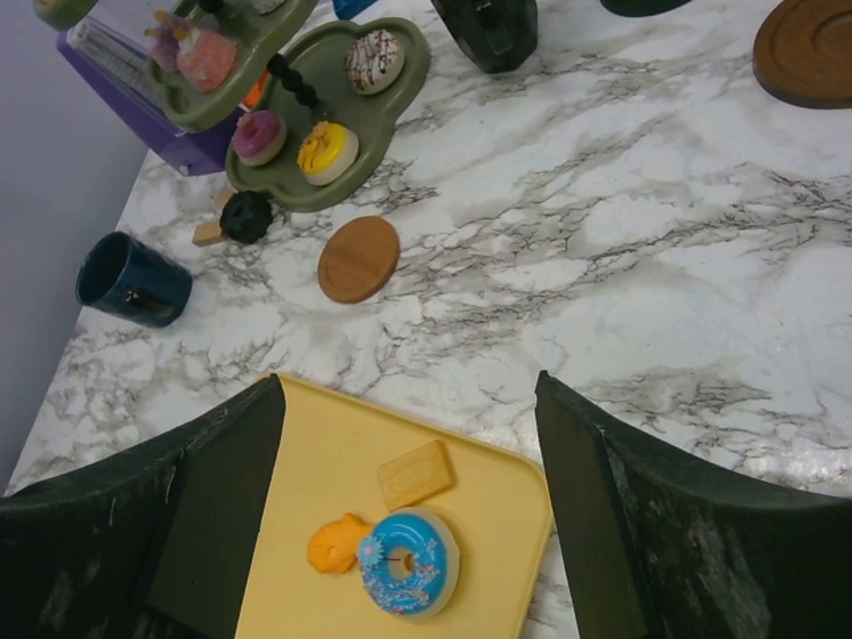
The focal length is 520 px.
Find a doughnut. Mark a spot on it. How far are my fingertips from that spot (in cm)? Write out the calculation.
Where the fingertips would meet: at (408, 391), depth ≈ 14.9 cm
Doughnut: at (409, 553), depth ≈ 34.4 cm
Ahead = object depth - fingertip depth = 34.4 - 14.9 = 19.5 cm
Right of the fingertips ≈ -0.7 cm
Down from the fingertips ≈ 13.3 cm
Distance = √(ahead² + right² + down²) = √(19.5² + (-0.7)² + 13.3²) = 23.6 cm
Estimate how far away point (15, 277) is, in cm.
69.2
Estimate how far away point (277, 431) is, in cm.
14.4
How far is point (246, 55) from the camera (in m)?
0.45
